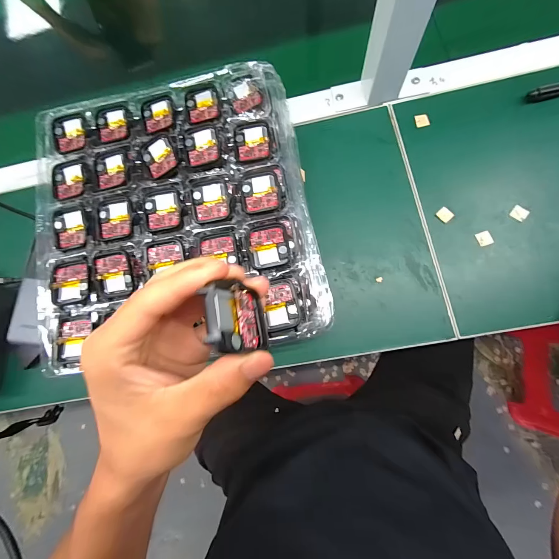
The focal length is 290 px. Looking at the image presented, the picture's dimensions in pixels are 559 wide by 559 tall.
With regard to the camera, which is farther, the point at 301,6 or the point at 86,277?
the point at 301,6

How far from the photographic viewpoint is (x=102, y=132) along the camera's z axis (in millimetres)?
300

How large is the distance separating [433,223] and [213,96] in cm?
28.7

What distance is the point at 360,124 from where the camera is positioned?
362 mm

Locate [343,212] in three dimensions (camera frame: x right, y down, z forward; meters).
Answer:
(0.078, -0.084, 0.352)

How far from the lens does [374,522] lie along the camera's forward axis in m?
0.290

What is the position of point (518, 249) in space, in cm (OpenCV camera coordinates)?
(26.8, -3.5, 32.6)

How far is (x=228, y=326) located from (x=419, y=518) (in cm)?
29.3

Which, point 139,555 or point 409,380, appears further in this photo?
point 409,380

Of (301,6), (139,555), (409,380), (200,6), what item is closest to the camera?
(139,555)

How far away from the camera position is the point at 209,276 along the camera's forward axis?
13.9 centimetres

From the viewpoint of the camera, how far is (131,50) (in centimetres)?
92.6

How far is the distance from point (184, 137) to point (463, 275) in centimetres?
33.8

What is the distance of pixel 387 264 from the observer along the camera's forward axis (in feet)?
1.103

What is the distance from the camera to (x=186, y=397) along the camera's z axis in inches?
5.84

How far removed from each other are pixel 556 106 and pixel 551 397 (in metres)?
0.923

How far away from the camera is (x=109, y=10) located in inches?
32.79

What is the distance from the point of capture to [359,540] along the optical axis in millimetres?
278

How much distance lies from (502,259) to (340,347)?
0.678ft

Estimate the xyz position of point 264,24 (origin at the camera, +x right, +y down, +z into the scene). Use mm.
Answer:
(-39, -687, 735)

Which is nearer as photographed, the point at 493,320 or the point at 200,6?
the point at 493,320

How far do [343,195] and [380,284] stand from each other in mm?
119

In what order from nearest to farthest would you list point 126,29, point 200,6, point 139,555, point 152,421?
point 152,421
point 139,555
point 200,6
point 126,29
